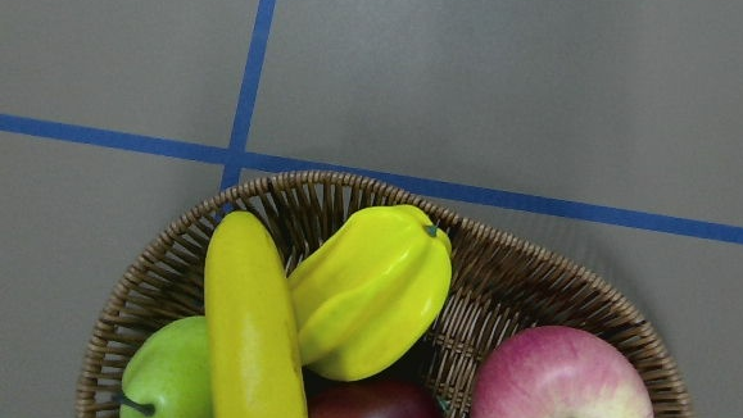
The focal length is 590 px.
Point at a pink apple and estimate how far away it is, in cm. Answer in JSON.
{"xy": [555, 384], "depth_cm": 25.9}
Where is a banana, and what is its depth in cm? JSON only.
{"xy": [258, 390], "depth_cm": 24.0}
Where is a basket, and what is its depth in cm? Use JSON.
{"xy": [515, 285], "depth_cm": 32.5}
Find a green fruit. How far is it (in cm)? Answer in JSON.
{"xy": [167, 377], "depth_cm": 26.2}
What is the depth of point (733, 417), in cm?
33.7
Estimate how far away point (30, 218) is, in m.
0.35
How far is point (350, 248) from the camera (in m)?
0.28
